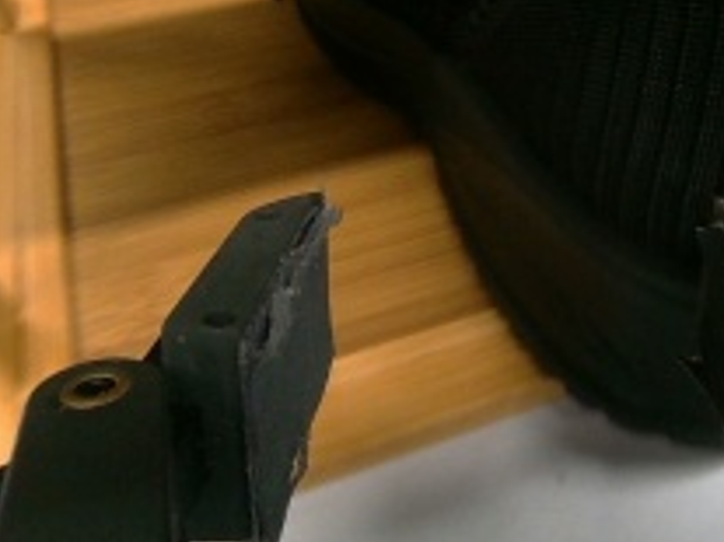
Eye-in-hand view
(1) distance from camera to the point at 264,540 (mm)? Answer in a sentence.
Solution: The camera sees the point at 264,540 at a depth of 80 mm.
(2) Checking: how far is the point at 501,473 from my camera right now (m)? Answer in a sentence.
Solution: The estimated depth of the point at 501,473 from the camera is 0.145 m.
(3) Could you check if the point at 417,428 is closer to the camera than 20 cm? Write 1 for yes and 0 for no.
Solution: 1
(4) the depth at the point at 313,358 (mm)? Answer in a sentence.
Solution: The z-distance from the camera to the point at 313,358 is 92 mm.
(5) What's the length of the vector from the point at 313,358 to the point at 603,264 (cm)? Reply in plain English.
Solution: Straight-line distance, the point at 313,358 to the point at 603,264: 5.3 cm.
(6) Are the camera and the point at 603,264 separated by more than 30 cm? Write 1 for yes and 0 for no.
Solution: 0
